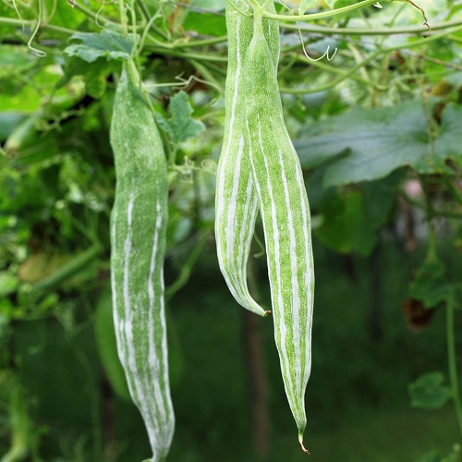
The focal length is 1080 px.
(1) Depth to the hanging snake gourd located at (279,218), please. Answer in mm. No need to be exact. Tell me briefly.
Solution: 875 millimeters or so.
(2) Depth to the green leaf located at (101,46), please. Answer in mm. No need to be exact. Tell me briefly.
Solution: 1133 millimeters or so.
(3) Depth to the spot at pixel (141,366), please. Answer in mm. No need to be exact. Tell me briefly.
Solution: 1072 millimeters or so.
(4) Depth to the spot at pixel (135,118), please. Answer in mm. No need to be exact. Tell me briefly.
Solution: 1095 millimeters or so.
